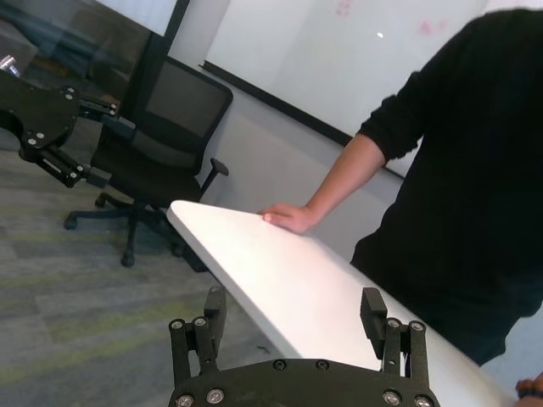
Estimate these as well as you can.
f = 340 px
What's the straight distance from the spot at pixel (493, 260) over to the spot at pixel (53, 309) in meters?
1.37 meters.
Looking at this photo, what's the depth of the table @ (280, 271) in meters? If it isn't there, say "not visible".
0.50 meters.
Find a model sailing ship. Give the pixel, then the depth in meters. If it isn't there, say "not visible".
not visible
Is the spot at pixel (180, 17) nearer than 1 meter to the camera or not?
Nope.
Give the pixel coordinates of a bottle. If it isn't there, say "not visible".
not visible
